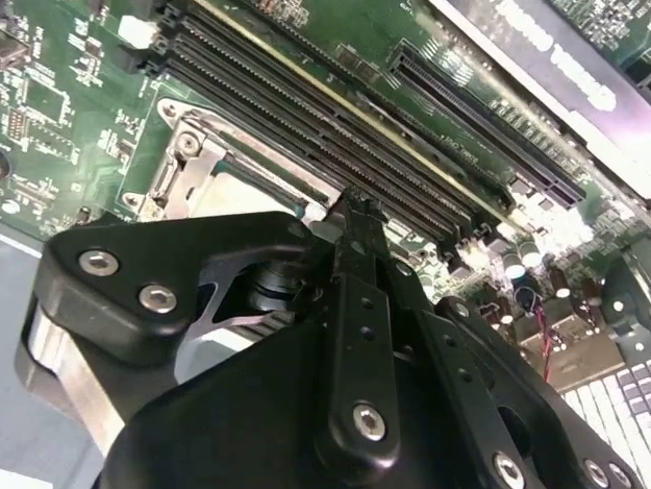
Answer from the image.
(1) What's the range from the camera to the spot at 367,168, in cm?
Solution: Depth: 16.5cm.
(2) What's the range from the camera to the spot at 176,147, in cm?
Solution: Depth: 16.7cm.
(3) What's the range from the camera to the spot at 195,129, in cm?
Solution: Depth: 16.0cm.
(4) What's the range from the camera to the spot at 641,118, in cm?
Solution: Depth: 7.5cm.
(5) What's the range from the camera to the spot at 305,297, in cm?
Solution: Depth: 11.2cm.
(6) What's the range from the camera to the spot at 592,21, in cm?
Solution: Depth: 12.3cm.
